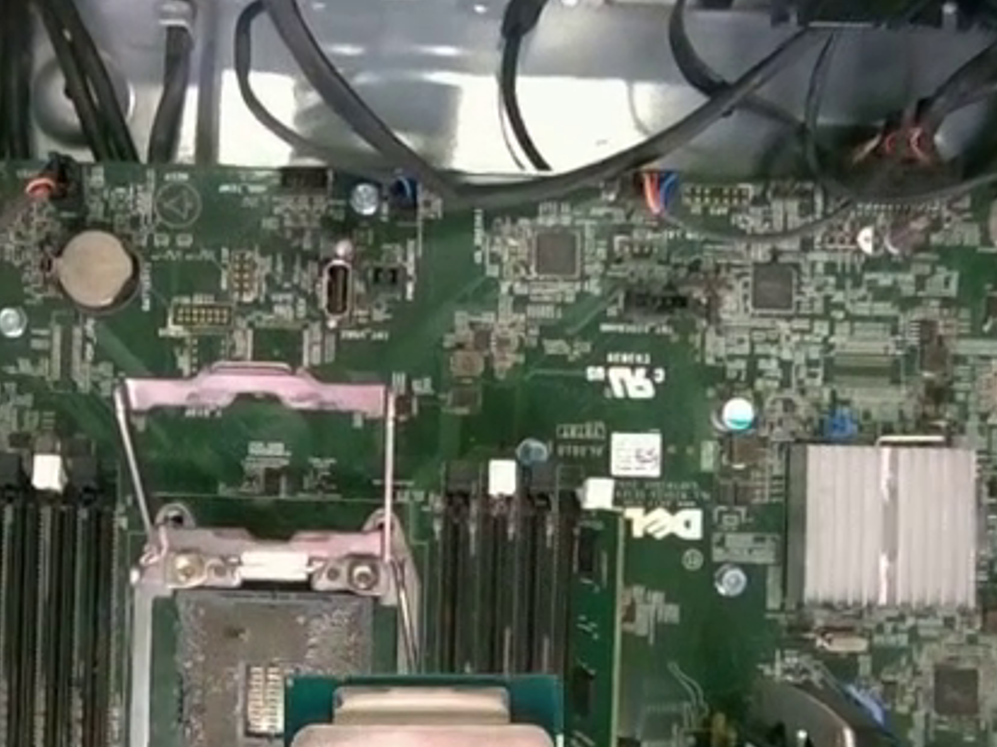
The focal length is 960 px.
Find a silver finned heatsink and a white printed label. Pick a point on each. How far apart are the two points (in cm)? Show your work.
Silver finned heatsink: pixel (887, 516), depth ≈ 24.1 cm
White printed label: pixel (636, 451), depth ≈ 25.4 cm
Offset in the image plane ≈ 6.3 cm
Depth offset = 25.4 - 24.1 = 1.3 cm
Distance = √(offset in the image plane² + depth offset²) = √(6.3² + 1.3²) = 6.4 cm
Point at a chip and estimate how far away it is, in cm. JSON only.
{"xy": [774, 283], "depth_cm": 25.4}
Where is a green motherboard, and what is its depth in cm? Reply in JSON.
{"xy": [608, 384], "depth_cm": 25.4}
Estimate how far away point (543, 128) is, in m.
0.268
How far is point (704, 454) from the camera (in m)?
0.253
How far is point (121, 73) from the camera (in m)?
0.274
